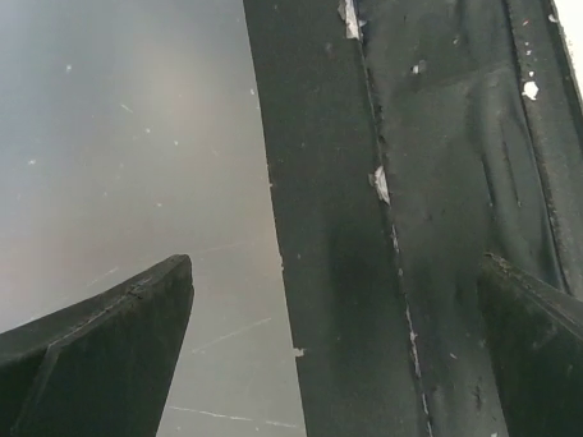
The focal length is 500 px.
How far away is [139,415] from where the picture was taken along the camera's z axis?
0.116m

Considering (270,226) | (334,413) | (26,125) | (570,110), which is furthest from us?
(26,125)

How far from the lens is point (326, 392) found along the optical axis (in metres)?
0.220

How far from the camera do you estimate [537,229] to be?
18.5 centimetres

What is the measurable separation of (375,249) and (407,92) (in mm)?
69

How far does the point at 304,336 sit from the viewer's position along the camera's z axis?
0.745 feet

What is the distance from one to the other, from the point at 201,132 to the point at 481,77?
0.142 m

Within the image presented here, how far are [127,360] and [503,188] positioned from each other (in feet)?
0.492

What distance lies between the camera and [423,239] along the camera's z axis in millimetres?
204

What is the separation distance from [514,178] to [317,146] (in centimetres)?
8.7

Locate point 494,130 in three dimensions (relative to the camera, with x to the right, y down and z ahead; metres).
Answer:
(0.082, -0.035, 0.195)

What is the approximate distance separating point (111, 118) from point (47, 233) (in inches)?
3.27

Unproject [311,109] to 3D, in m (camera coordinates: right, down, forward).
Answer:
(0.009, -0.051, 0.233)

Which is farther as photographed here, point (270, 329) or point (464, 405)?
point (270, 329)

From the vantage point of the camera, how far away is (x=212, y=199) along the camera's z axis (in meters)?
0.259

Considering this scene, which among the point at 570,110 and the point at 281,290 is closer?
the point at 570,110

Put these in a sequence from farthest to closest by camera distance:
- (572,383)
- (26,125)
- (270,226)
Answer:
(26,125) → (270,226) → (572,383)

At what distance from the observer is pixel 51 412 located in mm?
82

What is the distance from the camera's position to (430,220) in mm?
203

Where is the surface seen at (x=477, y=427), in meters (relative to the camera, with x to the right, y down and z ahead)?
(0.072, 0.081, 0.189)

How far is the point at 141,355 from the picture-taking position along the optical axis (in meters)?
0.115

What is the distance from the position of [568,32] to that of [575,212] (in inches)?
2.71

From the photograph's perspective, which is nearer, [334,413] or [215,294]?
[334,413]
